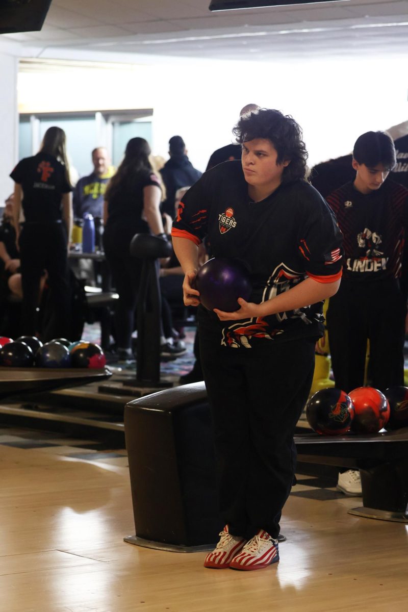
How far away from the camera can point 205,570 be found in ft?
16.1

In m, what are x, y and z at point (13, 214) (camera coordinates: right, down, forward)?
(-1.40, -0.67, 12.21)

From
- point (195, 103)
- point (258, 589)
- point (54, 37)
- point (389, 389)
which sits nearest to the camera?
point (258, 589)

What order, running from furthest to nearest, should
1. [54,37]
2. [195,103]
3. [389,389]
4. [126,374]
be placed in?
[195,103] → [54,37] → [126,374] → [389,389]

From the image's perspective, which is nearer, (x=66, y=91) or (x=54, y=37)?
(x=54, y=37)

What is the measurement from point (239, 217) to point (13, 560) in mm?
1244

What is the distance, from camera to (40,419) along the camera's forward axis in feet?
31.2

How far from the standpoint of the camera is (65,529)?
18.9 ft

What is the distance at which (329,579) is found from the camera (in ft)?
15.8

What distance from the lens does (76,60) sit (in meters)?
21.4

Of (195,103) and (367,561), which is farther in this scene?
(195,103)

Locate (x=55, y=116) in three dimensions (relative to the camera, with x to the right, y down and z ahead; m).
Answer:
(-2.40, -3.06, 26.69)

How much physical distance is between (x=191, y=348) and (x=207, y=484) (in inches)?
344

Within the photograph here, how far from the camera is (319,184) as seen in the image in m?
8.00

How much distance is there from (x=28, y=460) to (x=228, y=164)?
10.1 feet

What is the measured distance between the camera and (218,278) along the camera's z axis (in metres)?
4.59

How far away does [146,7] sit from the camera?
16.7 metres

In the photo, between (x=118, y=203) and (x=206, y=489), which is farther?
(x=118, y=203)

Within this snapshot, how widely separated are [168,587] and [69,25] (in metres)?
14.5

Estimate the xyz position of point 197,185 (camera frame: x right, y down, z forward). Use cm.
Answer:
(-2, -37, 508)

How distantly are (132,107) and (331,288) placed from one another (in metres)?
21.1

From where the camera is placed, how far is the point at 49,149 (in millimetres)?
11519

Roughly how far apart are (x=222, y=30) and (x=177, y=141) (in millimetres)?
3713
